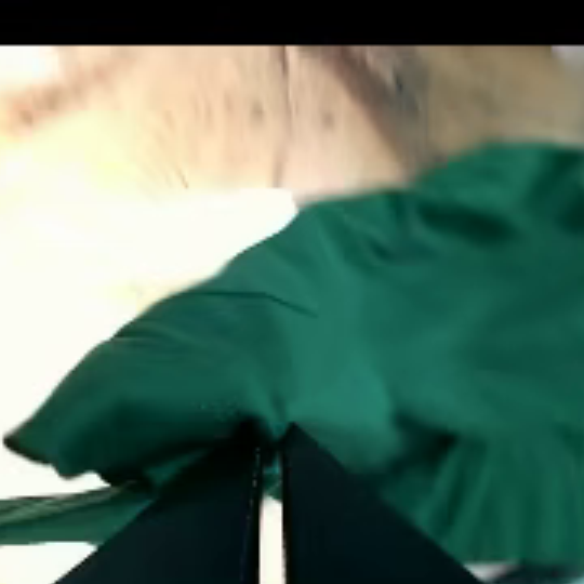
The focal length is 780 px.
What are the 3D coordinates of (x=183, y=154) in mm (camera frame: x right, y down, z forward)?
(-67, -85, 482)

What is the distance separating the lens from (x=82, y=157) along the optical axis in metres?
0.451

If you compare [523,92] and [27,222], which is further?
[523,92]

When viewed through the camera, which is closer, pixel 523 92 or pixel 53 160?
pixel 53 160

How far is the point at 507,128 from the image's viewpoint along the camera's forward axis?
2.003 ft

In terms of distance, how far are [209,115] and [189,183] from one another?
0.047 metres

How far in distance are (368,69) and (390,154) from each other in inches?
2.42

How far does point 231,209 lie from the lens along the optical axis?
1.615 feet

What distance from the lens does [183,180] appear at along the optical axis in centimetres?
48.0

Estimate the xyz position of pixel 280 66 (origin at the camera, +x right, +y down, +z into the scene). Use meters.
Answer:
(-0.008, -0.150, 0.525)

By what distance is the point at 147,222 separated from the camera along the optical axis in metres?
0.464

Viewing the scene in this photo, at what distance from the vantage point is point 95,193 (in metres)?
0.452

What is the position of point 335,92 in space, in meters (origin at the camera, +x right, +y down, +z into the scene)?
(0.030, -0.137, 0.543)

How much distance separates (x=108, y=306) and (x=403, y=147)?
0.245 m

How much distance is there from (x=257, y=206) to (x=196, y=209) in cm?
4.3

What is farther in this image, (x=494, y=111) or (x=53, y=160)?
(x=494, y=111)

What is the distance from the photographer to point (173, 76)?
1.595 feet

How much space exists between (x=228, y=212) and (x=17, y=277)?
13.6 cm

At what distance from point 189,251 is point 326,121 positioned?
13.9 cm

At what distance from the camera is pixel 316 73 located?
53.7cm

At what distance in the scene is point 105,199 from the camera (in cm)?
45.4
